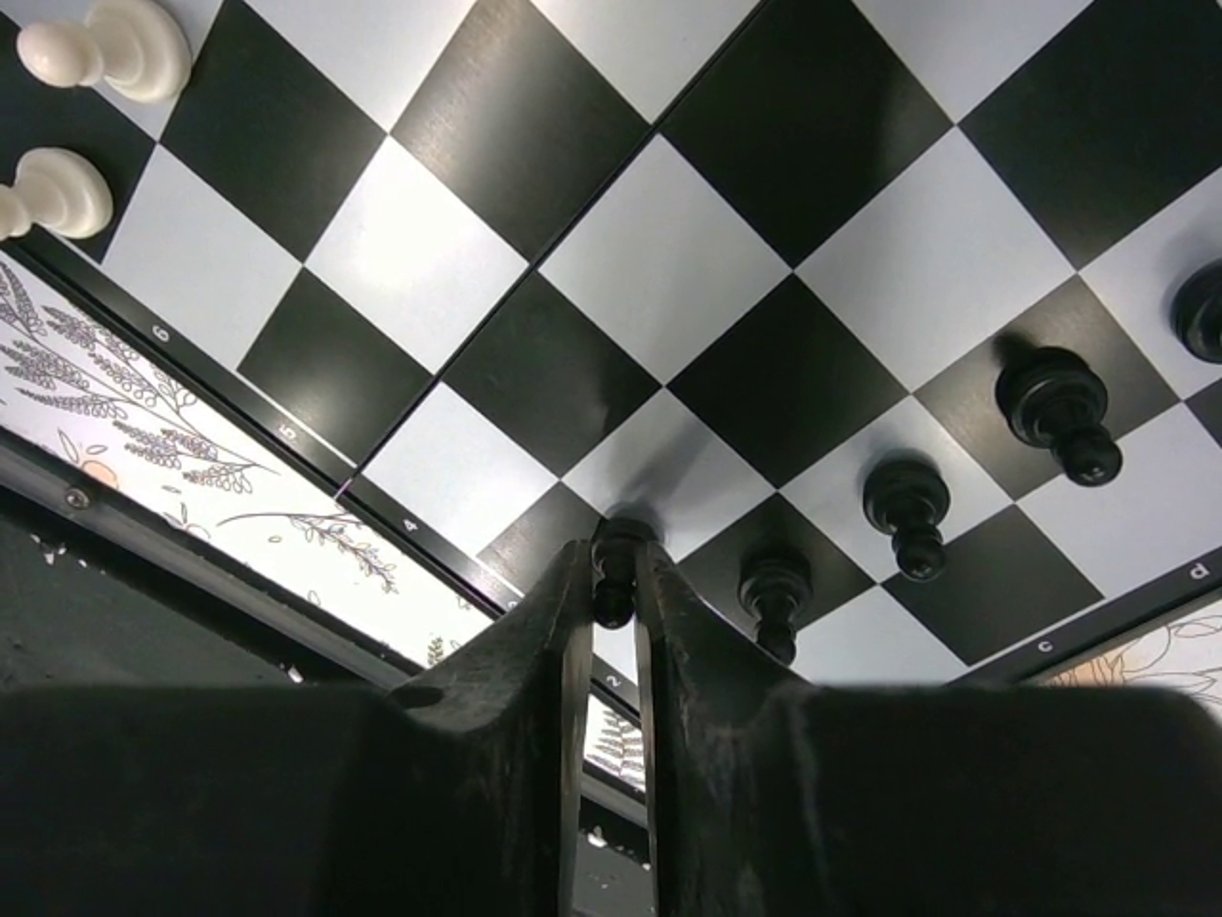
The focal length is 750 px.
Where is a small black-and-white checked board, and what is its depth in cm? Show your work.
Pixel: (669, 287)
Edge pixels: (159, 341), (1175, 341)
Size in pixels = 1175 - 159 = 1016 px
Physical size ≈ 19.1 cm
Depth = focal length · physical size / size in pixels = 750 · 19.1 / 1016 = 14.1 cm
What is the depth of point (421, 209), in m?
0.131
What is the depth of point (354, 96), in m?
0.123
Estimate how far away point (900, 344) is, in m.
0.130
